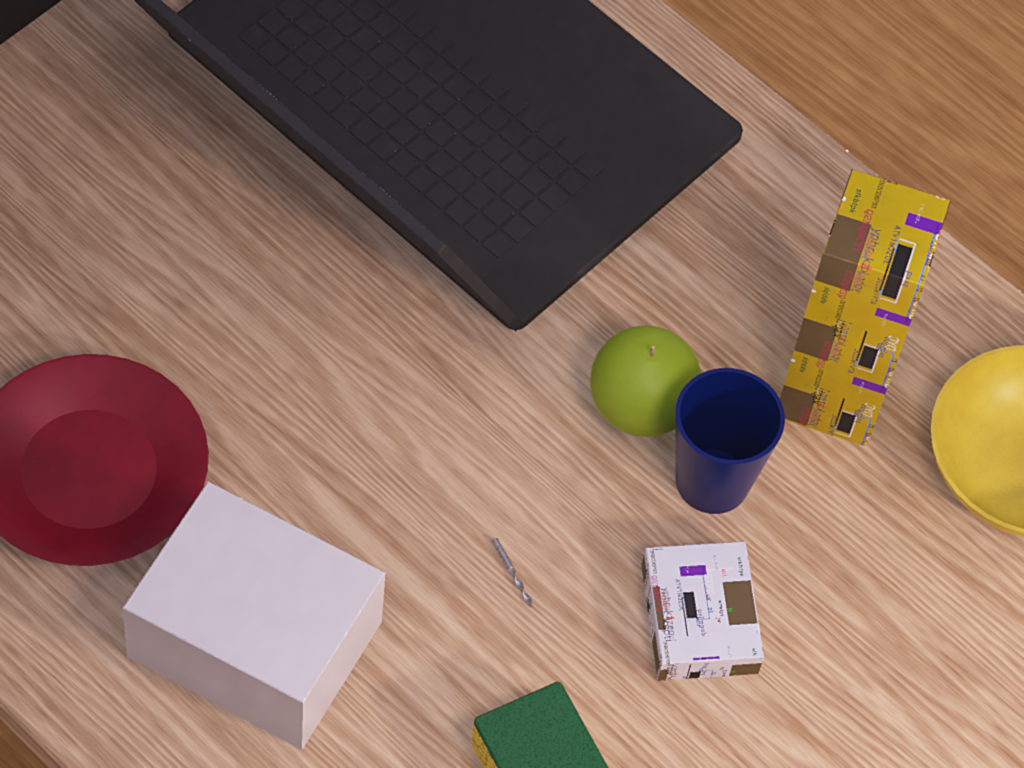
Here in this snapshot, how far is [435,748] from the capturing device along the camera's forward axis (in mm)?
1968

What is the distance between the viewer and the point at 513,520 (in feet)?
6.740

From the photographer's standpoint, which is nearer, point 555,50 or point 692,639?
point 692,639

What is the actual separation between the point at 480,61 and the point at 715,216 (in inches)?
8.18

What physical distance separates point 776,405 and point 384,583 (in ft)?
0.934

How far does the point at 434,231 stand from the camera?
2150mm

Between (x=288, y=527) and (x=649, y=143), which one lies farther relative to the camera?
(x=649, y=143)

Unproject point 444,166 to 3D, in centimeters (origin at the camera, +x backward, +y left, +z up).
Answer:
(-217.7, 4.8, 15.5)

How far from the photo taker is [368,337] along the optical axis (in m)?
2.117

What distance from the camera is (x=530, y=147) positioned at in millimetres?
2190

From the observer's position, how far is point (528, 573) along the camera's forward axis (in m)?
2.035

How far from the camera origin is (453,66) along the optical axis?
222.1 centimetres

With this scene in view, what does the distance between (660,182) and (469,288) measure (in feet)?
0.676

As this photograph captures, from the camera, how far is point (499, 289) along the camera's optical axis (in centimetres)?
213.0

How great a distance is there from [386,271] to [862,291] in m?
0.371

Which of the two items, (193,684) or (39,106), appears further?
(39,106)

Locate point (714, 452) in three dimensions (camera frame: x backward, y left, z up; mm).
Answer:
(-2086, -138, -47)

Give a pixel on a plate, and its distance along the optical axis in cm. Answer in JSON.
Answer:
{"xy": [96, 459], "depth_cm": 205.1}
